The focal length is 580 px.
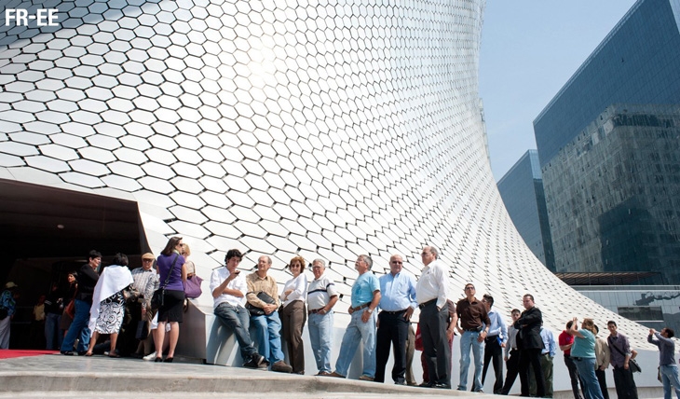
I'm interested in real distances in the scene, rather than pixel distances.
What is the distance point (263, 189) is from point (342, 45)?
11.4 feet

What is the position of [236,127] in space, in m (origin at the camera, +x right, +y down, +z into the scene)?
(-1.36, -0.95, 7.55)

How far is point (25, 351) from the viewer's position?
5.33 meters

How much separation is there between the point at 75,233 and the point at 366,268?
6.39 meters

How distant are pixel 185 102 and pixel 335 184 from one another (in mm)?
2302

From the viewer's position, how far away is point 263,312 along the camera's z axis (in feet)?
15.7

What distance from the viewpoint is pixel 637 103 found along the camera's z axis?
5506 centimetres

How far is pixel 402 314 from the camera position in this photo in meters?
4.60

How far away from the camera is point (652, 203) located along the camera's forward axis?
5081cm

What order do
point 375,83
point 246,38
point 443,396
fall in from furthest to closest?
1. point 375,83
2. point 246,38
3. point 443,396

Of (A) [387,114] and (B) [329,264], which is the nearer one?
(B) [329,264]

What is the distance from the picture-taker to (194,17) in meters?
8.14

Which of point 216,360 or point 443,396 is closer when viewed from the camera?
point 443,396

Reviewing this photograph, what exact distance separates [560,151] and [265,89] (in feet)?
206

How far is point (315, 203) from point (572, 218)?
59.8m

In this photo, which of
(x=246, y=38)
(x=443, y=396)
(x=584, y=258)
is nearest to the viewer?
(x=443, y=396)

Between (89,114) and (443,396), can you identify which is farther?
(89,114)

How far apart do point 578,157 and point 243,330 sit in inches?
2447

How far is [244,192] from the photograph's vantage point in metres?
7.06

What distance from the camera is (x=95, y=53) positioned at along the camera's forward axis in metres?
7.47

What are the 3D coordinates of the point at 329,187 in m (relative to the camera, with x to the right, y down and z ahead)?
(-0.15, -0.16, 8.00)

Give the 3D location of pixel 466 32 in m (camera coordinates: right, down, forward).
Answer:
(3.38, -4.47, 15.40)

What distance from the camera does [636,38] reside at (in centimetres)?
5734
